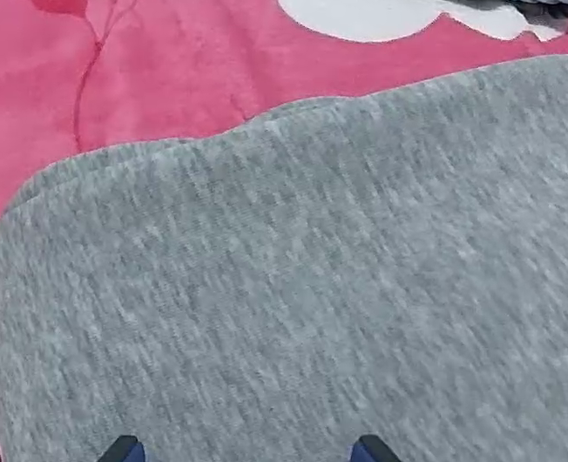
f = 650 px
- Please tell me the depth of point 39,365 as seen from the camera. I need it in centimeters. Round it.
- Approximately 15 centimeters
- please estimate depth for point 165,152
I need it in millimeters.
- Approximately 177 millimeters
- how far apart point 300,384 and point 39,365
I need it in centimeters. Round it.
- Approximately 6 centimeters
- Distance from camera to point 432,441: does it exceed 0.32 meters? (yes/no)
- No
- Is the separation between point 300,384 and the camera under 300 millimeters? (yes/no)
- Yes
